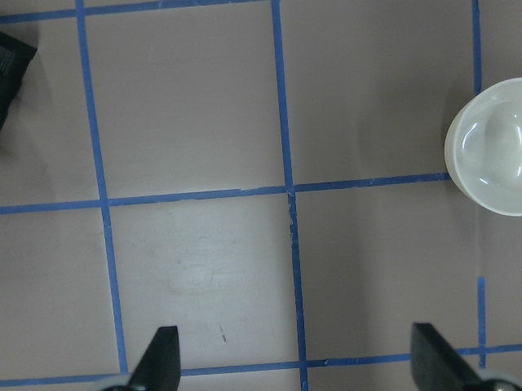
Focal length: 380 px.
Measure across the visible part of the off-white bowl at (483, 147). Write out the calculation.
Real size ≈ 12.2 cm
Edge pixels: (483, 92), (483, 206)
Size in the image = 206 - 92 = 114 px
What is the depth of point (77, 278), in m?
0.494
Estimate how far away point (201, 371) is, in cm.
50.7
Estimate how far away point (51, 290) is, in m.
0.496
